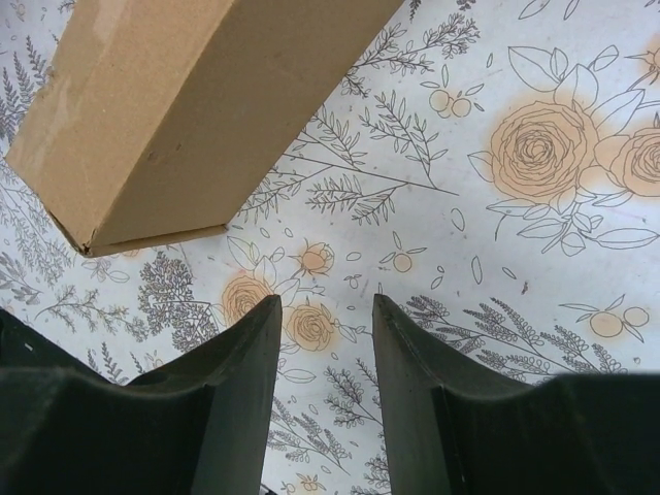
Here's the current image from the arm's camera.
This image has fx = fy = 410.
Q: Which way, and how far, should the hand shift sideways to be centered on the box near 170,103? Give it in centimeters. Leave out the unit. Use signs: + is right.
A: -5.1
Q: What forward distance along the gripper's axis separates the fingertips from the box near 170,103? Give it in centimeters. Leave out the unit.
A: 3.9
